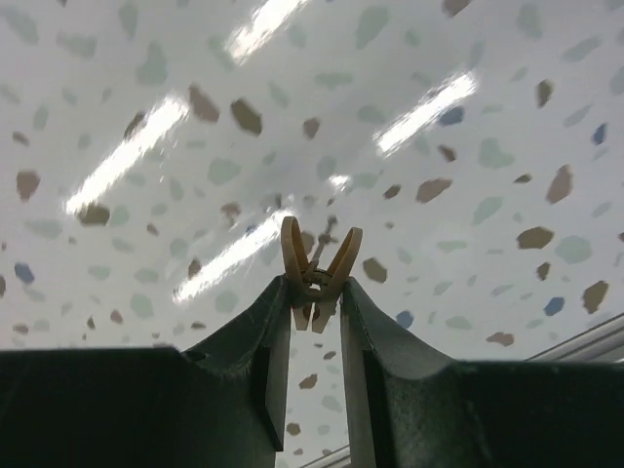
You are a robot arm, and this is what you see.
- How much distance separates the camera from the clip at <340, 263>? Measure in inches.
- Roughly 5.4 in.
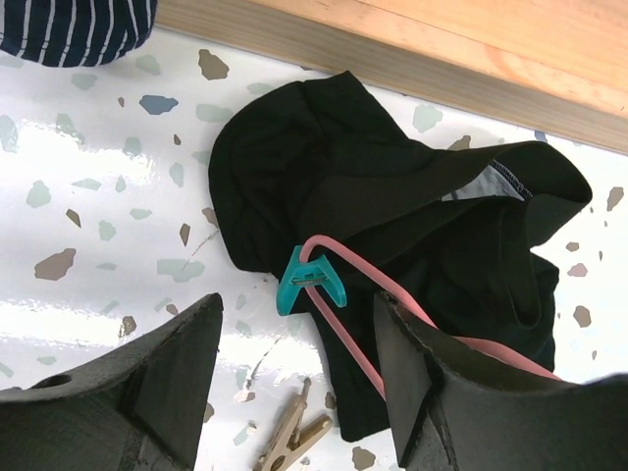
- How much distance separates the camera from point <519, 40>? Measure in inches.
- Roughly 10.9 in.
